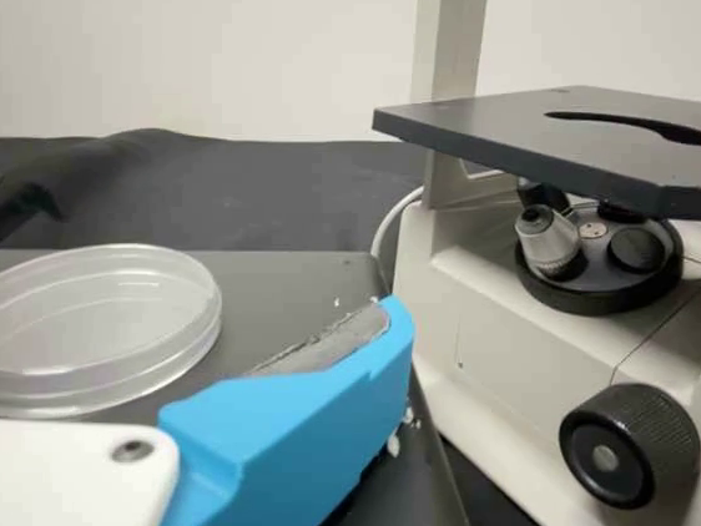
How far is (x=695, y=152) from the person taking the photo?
231mm

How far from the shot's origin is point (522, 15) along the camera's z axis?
95.6 cm

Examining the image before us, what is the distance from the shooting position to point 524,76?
3.291 ft

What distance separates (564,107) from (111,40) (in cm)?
100.4

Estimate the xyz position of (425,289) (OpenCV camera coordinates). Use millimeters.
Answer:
(52, 19, 379)

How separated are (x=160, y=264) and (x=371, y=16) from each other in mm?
933

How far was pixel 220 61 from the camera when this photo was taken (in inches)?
42.34

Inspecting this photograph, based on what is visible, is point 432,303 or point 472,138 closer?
point 472,138

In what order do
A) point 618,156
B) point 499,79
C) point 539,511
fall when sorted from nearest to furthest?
point 618,156 → point 539,511 → point 499,79

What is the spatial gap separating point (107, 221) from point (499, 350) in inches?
23.04

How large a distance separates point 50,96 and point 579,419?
1.220m

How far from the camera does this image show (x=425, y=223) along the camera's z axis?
371 millimetres

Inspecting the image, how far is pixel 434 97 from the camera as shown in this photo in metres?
0.370

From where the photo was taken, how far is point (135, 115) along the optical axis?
3.728ft

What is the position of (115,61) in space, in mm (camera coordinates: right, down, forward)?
(-475, -407, 1083)

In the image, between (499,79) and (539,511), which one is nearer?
(539,511)

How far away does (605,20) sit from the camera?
0.953 meters

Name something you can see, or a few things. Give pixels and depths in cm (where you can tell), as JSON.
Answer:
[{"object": "dish", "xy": [81, 320]}, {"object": "black microscope stage", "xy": [518, 133], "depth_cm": 26.3}]
